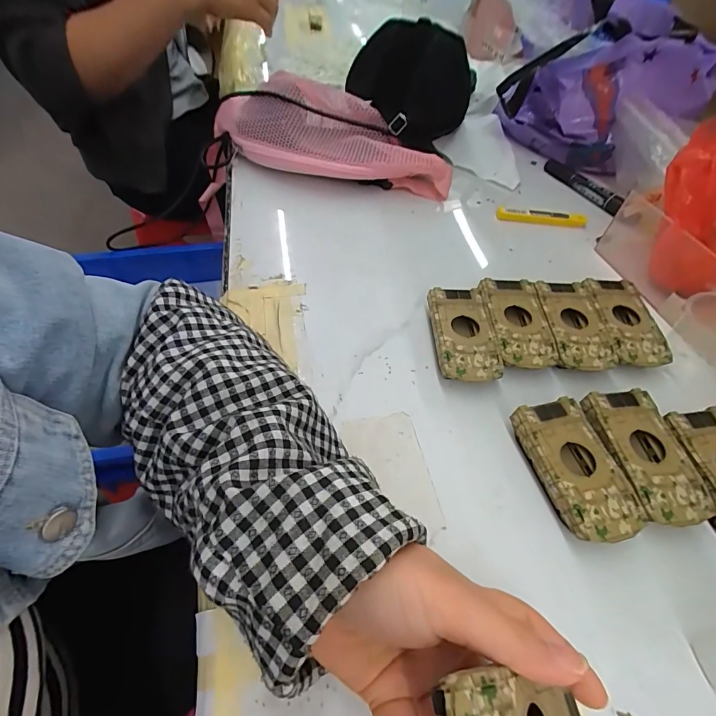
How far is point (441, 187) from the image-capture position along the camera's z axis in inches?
19.28

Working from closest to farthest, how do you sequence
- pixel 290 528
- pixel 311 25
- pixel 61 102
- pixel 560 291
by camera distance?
pixel 290 528, pixel 560 291, pixel 61 102, pixel 311 25

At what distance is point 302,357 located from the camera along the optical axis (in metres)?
0.34

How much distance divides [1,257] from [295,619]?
0.23 m

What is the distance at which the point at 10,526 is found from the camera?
0.17 metres

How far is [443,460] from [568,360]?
140 mm

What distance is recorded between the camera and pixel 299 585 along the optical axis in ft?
0.49

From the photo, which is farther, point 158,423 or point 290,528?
point 158,423

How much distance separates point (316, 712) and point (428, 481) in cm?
14.6

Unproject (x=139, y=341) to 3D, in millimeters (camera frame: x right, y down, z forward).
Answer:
(-145, -11, 253)

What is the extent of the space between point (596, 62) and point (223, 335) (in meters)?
0.53

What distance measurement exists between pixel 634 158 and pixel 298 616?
59.0 centimetres

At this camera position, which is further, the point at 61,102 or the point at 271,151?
the point at 61,102

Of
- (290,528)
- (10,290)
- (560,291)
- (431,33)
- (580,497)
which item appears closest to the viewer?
(290,528)

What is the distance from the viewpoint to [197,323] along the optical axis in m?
0.26

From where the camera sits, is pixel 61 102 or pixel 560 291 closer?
pixel 560 291

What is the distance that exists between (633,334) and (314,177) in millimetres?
375

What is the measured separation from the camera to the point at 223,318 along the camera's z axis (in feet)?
0.95

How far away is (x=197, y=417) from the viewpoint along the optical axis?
8.72 inches

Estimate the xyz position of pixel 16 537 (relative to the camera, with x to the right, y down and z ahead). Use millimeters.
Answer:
(-159, 83, 174)

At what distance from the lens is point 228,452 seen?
0.19 m

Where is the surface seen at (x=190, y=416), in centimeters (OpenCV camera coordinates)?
(-9.6, 3.3, 22.0)

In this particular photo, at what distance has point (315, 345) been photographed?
0.35m
